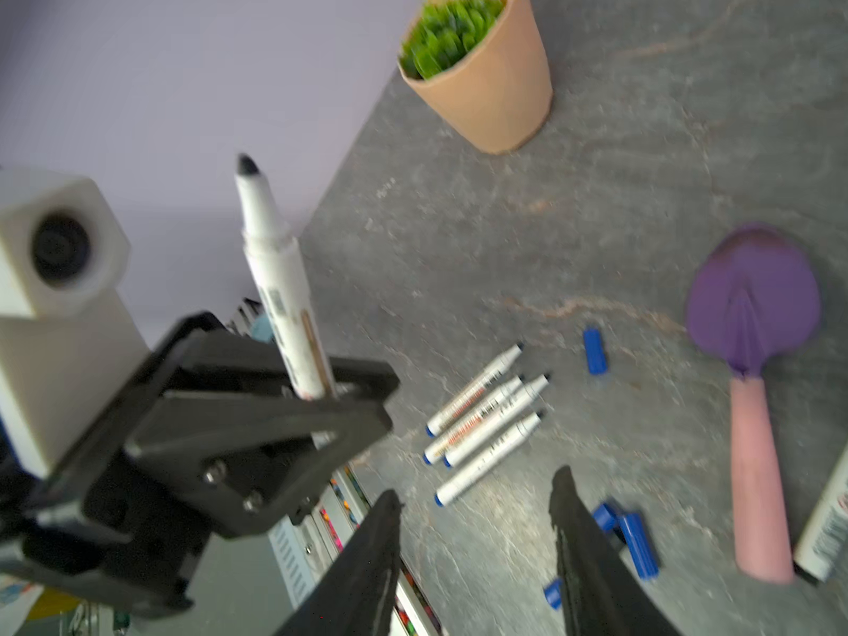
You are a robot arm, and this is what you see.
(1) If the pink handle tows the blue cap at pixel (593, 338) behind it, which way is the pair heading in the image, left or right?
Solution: right
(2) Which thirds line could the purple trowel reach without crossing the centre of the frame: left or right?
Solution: right
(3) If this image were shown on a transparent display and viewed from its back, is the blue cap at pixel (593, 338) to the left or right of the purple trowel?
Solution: right
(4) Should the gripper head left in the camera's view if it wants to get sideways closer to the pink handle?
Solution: no
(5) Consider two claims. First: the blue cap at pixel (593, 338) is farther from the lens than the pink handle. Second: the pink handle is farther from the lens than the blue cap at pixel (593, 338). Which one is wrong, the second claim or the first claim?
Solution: the second claim
